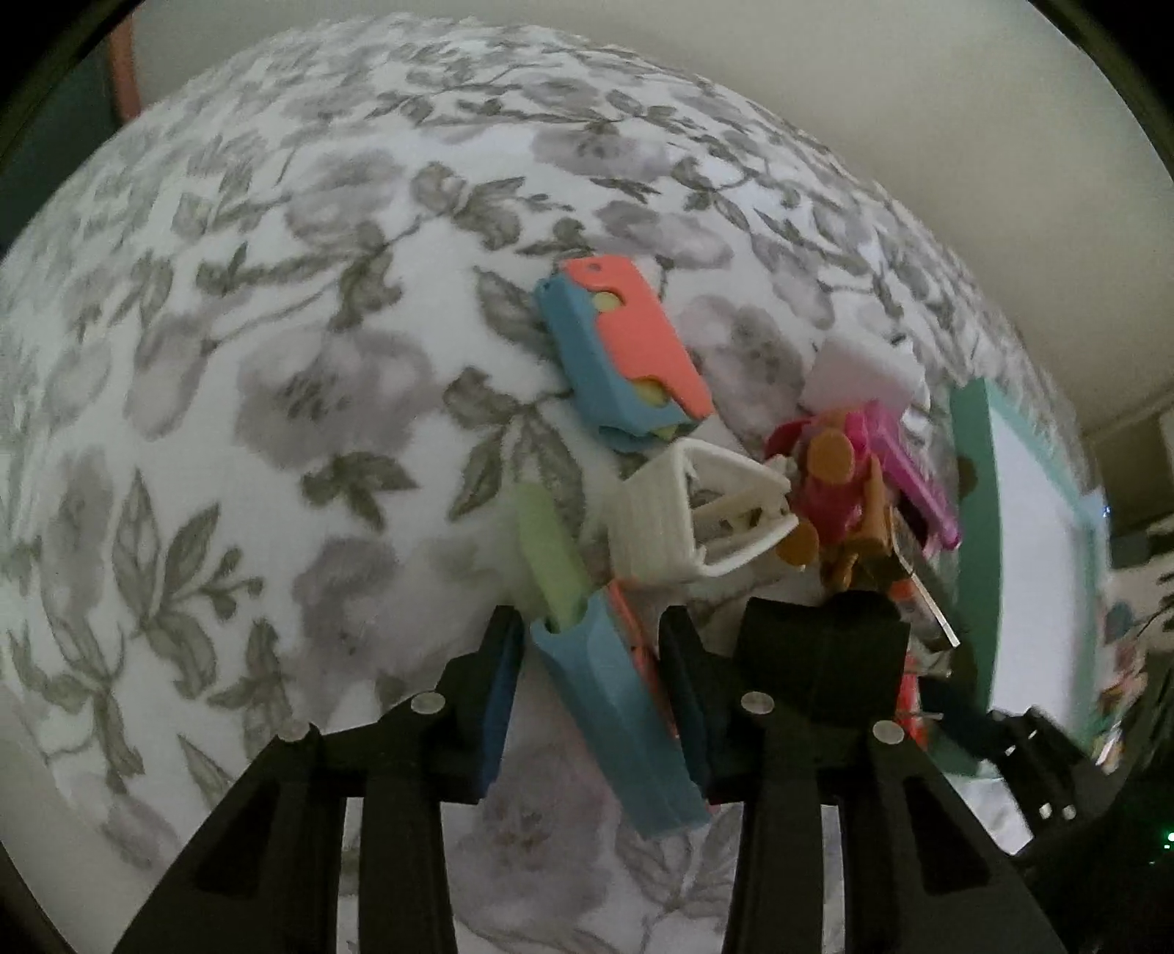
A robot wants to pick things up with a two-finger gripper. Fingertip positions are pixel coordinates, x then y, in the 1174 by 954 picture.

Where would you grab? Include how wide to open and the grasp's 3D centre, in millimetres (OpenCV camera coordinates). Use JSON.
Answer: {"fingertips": [[528, 374], [688, 344]], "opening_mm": 63, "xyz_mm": [10, -51, 151]}

